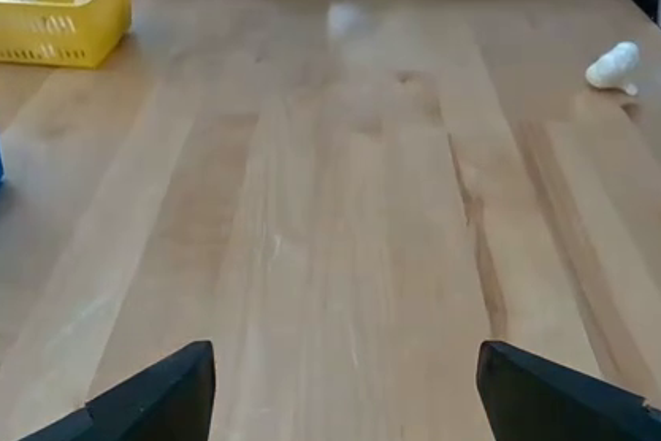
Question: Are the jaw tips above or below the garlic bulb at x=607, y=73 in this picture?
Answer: below

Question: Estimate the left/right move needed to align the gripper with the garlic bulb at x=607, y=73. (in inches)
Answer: right 9.2

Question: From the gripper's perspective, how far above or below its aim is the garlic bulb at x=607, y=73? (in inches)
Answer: up 3.0

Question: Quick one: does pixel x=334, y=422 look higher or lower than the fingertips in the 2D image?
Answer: lower

